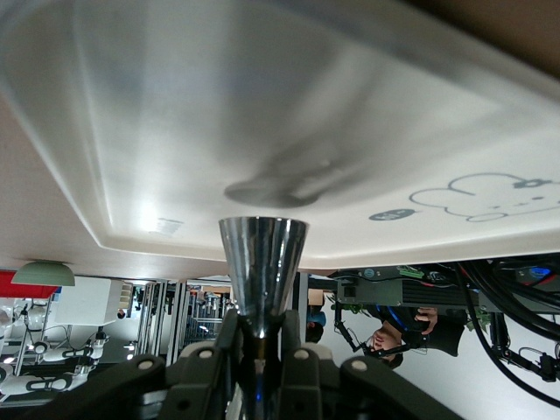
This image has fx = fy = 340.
Question: Pixel (246, 207) or the tray at pixel (263, 115): which one is farther away from the camera? Answer in JSON.
Answer: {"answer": "pixel (246, 207)"}

Question: The cup at pixel (263, 257) or pixel (319, 94): which one is farther away from the camera? Answer in JSON.
Answer: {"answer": "cup at pixel (263, 257)"}

Question: Pixel (468, 254) or pixel (409, 168): which one is farther away from the camera? Answer in JSON.
Answer: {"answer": "pixel (468, 254)"}

Question: Pixel (178, 178) or pixel (507, 225): which one is farther away from the camera? Answer in JSON.
Answer: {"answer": "pixel (507, 225)"}

Question: 10 in: is pixel (270, 395) farther than that from the camera? Answer in JSON.
Answer: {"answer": false}

Question: Kindly provide the distance between pixel (468, 254) and the tray at pixel (263, 115). I need it in inches. Answer in JSON.
Answer: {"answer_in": 8}

